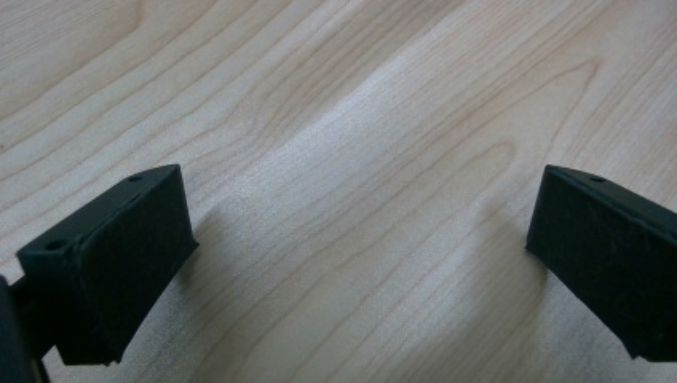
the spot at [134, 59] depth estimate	4.7 in
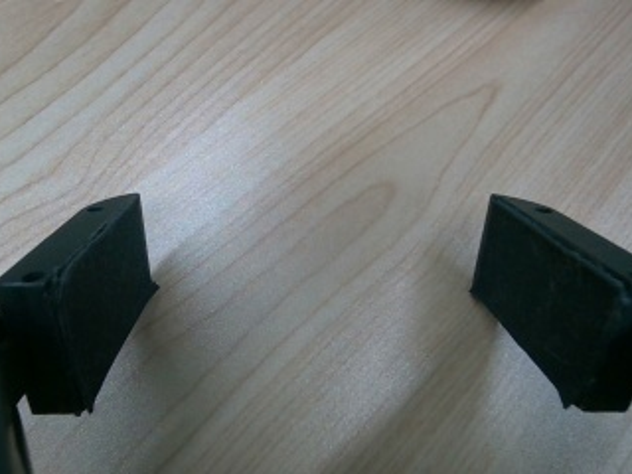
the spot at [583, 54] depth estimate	5.7 in
